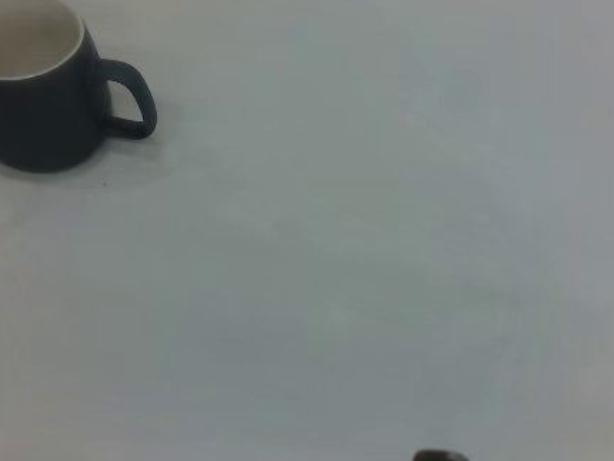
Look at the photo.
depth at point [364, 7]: 69cm
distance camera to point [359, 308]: 54cm
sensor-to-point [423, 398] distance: 50cm
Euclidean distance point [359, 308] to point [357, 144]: 13cm
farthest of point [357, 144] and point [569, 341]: Point [357, 144]
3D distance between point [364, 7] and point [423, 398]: 33cm
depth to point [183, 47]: 66cm
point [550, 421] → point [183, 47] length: 38cm
